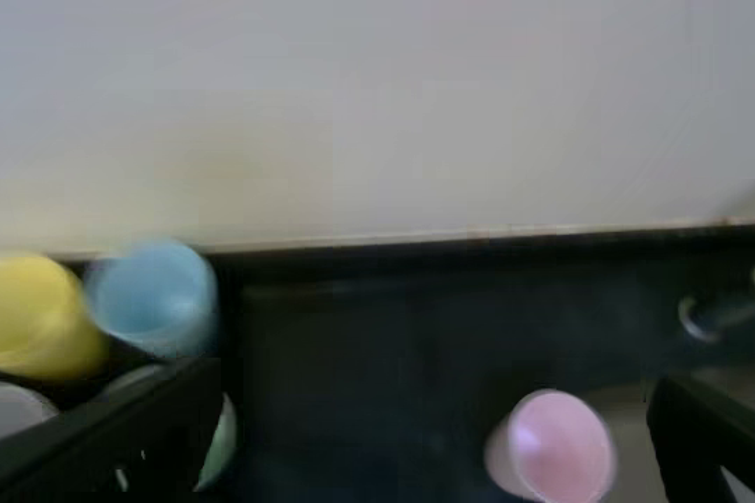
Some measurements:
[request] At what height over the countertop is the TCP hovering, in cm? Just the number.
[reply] 30.0
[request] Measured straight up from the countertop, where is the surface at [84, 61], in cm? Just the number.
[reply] 23.1
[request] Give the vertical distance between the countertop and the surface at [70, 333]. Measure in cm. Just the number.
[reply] 7.3
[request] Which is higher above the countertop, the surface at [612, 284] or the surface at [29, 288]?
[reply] surface at [29, 288]
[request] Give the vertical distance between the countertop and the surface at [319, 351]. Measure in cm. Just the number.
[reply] 0.0
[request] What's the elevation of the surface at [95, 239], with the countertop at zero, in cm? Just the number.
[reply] 8.3
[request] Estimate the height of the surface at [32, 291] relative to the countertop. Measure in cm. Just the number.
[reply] 7.9
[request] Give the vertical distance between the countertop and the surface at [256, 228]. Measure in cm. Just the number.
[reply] 9.1
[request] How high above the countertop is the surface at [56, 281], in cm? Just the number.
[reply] 8.0
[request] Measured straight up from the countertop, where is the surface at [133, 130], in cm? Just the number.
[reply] 18.7
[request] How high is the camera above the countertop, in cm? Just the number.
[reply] 39.8
